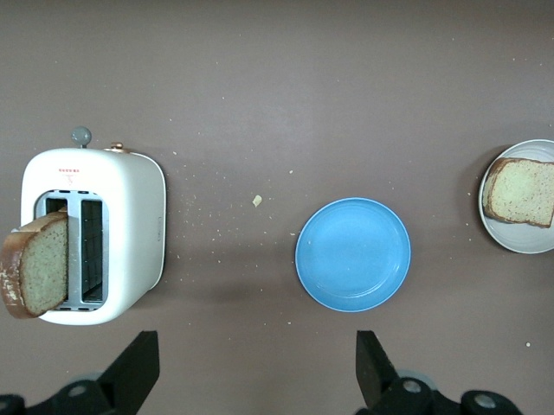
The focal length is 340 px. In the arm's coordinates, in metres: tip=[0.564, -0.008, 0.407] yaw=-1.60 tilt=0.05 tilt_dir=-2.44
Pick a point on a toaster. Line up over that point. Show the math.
Toaster: pixel (120, 224)
Where the gripper would land: (265, 216)
Offset right in the picture ≈ -0.176 m
Offset up in the picture ≈ 0.018 m (as if seen from straight overhead; perspective puts the point's pixel below the landing spot)
Picture right, in the arm's axes = (cos(yaw), sin(yaw)) = (cos(-1.60), sin(-1.60)) = (-0.029, -1.000)
Picture up, in the arm's axes = (-sin(yaw), cos(yaw)) = (1.000, -0.029)
Move = offset right × picture right + offset up × picture up = -0.176 × (-0.029, -1.000) + 0.018 × (1.000, -0.029) = (0.023, 0.175) m
New position = tip + move = (0.564, -0.008) + (0.023, 0.175) = (0.587, 0.167) m
Distance to move = √(0.023² + 0.175²) = 0.177 m
Already lined up (within 0.02 m)? 0.177 ≥ 0.02, so no
